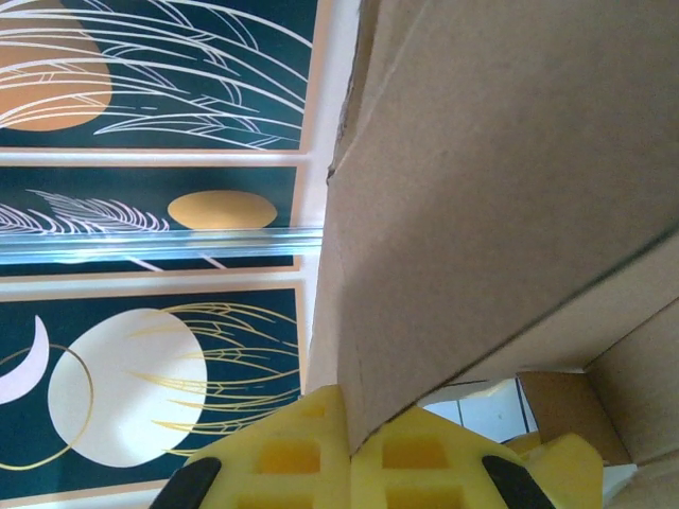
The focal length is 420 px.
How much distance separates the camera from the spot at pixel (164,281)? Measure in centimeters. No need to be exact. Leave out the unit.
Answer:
77
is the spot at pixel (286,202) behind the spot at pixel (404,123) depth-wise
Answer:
Yes.
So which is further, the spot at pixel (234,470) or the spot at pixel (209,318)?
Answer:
spot at pixel (209,318)
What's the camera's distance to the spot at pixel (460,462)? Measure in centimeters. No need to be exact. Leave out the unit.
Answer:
6
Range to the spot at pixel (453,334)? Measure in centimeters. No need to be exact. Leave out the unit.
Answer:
6
